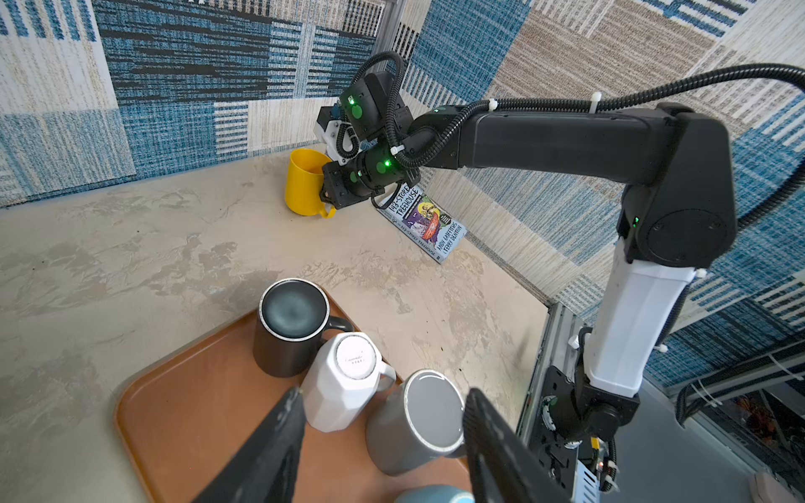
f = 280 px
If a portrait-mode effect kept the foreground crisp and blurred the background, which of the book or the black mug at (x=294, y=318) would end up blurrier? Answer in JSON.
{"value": "the book"}
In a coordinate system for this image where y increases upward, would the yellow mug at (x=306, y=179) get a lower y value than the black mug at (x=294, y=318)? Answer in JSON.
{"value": "no"}
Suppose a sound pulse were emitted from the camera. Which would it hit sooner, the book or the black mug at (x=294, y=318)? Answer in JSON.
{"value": "the black mug"}
